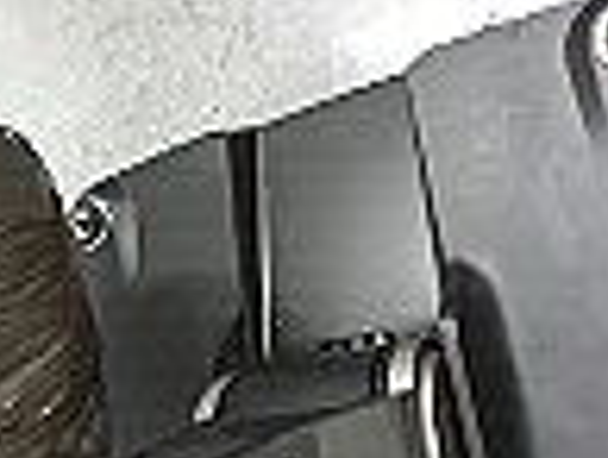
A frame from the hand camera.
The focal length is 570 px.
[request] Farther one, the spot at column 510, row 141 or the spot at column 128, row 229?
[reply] the spot at column 128, row 229
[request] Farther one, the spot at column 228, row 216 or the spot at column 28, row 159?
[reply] the spot at column 228, row 216
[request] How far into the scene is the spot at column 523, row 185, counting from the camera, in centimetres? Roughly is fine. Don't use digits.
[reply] forty centimetres
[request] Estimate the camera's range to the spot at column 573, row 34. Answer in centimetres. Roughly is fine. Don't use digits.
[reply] forty centimetres
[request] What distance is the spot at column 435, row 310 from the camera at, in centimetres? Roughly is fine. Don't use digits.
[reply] forty-four centimetres
